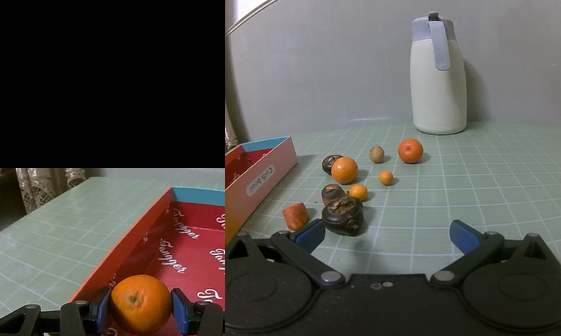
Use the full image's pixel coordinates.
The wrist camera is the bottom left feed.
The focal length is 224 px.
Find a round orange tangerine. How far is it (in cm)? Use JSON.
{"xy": [141, 304], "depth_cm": 11.8}
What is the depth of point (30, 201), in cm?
59.2
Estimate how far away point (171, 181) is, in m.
0.481
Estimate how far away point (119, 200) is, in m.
0.405
